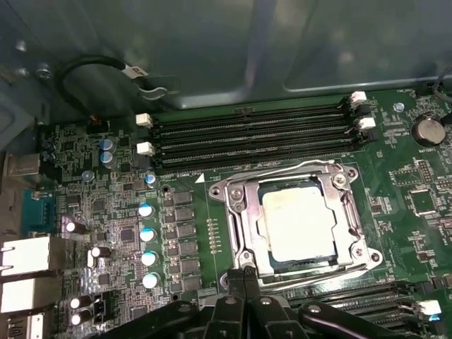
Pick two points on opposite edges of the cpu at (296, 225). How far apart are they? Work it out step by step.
Actual size ≈ 4.4 cm
Edges: (290, 188), (303, 259)
Size in pixels = √((303 - 290)² + (259 - 188)²) = 72 px
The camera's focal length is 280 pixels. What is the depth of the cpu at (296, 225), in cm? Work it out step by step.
Depth = focal length · actual size / size in pixels = 280 · 4.4 / 72 = 17.1 cm
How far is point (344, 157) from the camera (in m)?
0.196
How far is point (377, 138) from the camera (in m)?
0.182
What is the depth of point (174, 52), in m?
0.153
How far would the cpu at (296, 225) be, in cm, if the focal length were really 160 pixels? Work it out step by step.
Depth = focal length · actual size / size in pixels = 160 · 4.4 / 72 = 9.8 cm
